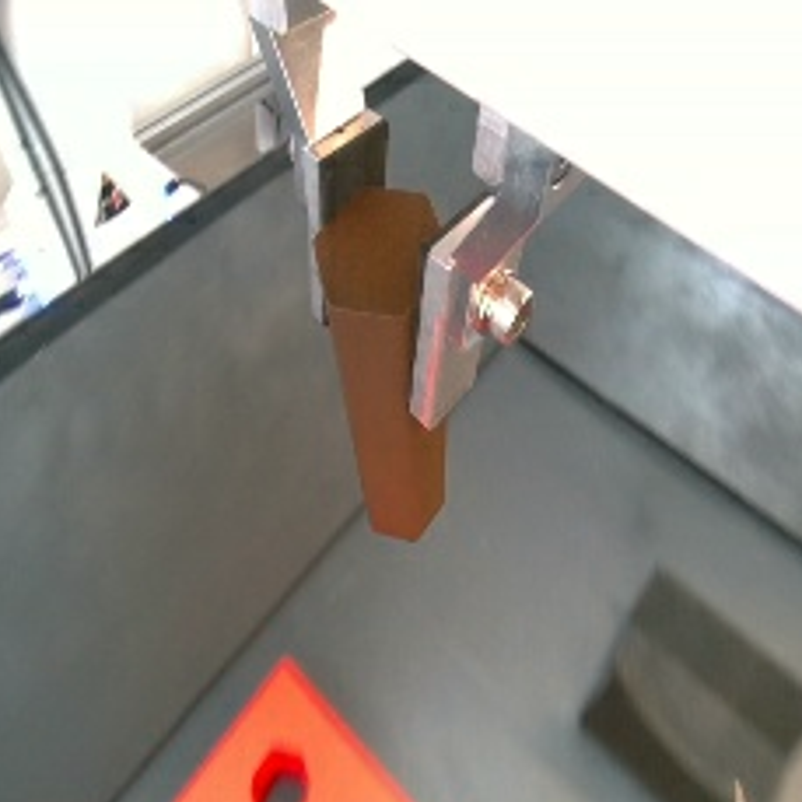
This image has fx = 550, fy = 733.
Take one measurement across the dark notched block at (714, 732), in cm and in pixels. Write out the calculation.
Physical size ≈ 11.0 cm
Edges: (655, 794), (775, 671)
Size in pixels = sqrt((775 - 655)^2 + (794 - 671)^2) = 172 px
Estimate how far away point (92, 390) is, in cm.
35.7
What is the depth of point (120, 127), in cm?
49.1
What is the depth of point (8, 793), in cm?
33.2
